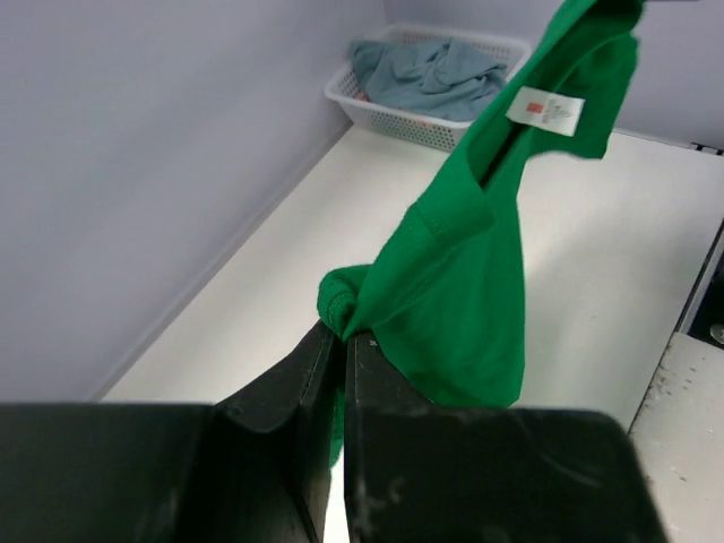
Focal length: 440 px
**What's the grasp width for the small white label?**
Approximately 0.016 m

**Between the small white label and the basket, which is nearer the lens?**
The small white label

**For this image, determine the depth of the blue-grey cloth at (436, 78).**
Approximately 0.766 m

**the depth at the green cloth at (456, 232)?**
Approximately 0.129 m

